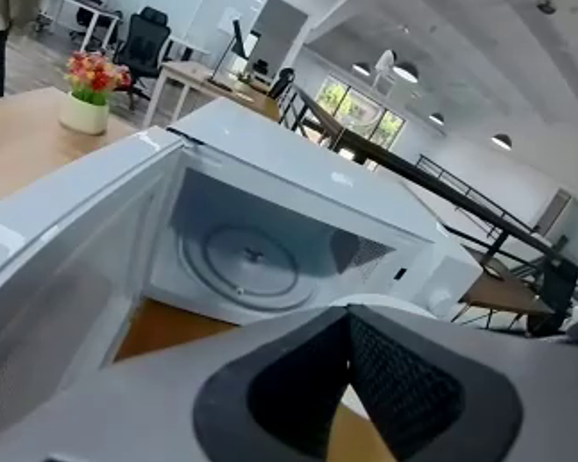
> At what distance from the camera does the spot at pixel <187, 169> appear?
0.27 m
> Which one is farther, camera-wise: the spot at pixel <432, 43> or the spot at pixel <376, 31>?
the spot at pixel <376, 31>
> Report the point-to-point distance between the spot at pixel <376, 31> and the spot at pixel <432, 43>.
1.36 m
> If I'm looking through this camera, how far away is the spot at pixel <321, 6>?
3.88 m
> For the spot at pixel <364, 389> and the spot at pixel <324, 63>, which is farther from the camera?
the spot at pixel <324, 63>
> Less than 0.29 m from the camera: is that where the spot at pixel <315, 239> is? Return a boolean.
false
